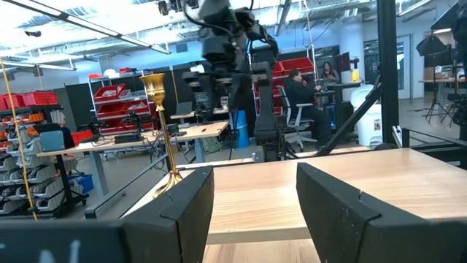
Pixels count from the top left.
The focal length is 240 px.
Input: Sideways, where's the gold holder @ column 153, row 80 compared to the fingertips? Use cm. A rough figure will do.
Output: left 11 centimetres
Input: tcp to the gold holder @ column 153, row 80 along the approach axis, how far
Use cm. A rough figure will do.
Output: about 20 centimetres
